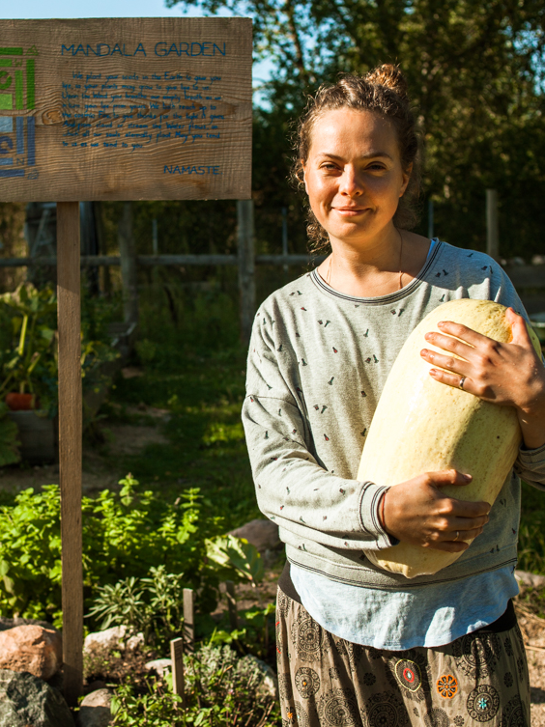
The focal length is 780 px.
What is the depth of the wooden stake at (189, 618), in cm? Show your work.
Endpoints: (188, 588), (188, 648)
True size: about 18.8 cm
Size in pixels = 648 - 588 = 60 px
Distance from the camera = focal length * true size / size in pixels = 780 * 18.8 / 60 = 244.4 cm
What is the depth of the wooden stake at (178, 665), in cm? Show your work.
Endpoints: (177, 637), (179, 700)
True size: about 17.5 cm
Size in pixels = sqrt((179 - 177)^2 + (700 - 637)^2) = 63 px
Distance from the camera = focal length * true size / size in pixels = 780 * 17.5 / 63 = 216.7 cm
